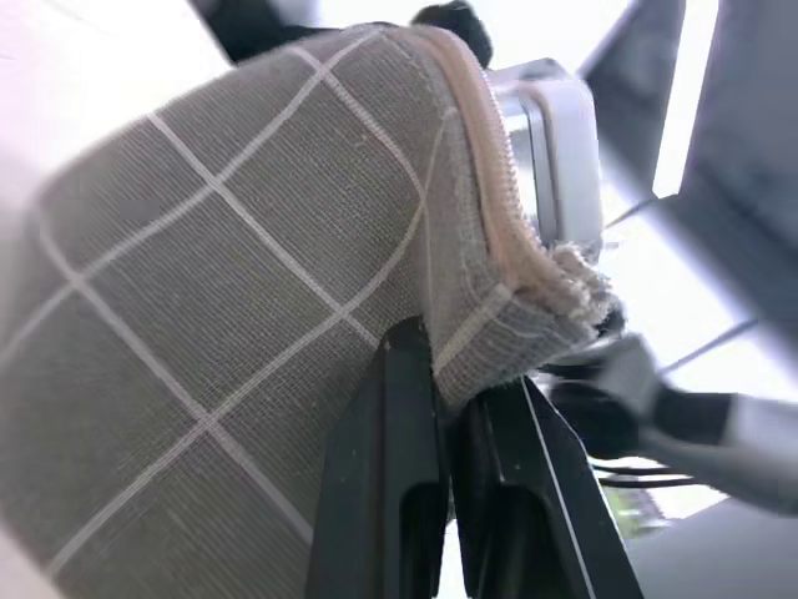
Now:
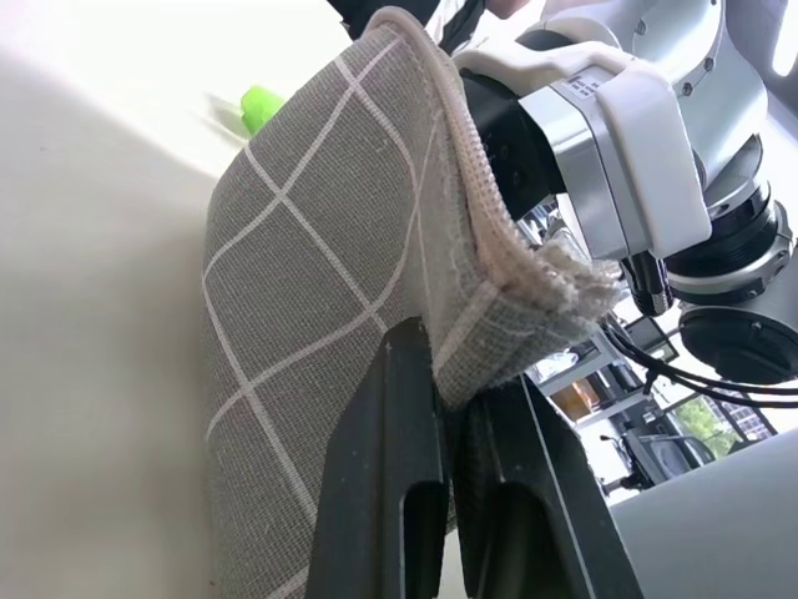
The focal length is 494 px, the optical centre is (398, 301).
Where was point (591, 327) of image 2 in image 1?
on the gripper
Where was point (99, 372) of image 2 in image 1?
out of view
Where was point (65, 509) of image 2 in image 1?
out of view
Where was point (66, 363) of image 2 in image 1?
out of view
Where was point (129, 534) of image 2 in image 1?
out of view
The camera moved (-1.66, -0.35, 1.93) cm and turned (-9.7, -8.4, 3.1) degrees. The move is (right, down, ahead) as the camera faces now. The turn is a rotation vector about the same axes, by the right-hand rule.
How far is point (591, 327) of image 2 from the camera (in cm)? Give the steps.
In image 1: it moves with the camera, so can't triangulate
Depth by eye ~ 6.3 cm
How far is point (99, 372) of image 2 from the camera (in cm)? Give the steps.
In image 1: out of view, so can't triangulate
Depth by eye ~ 12.6 cm
